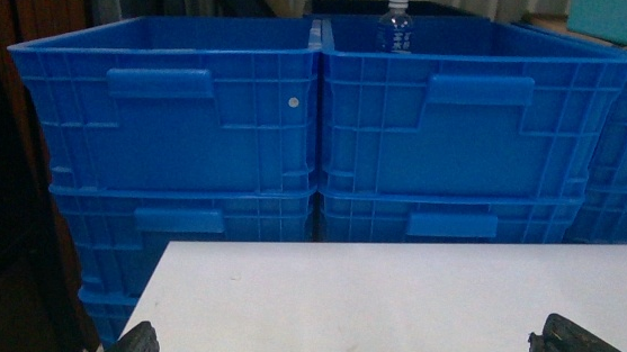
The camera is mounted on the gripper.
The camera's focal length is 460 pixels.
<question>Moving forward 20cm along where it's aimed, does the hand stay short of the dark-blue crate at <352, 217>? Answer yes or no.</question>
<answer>yes</answer>
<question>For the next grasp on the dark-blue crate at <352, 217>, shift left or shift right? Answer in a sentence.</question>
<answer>To bring the tool in line with the dark-blue crate at <352, 217>, nudge it right.</answer>
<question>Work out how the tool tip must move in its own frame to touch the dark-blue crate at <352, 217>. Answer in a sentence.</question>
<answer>In the end effector's frame, the offset from the fingertips to the dark-blue crate at <352, 217> is 4.5cm to the right, 18.8cm down and 40.6cm forward.</answer>
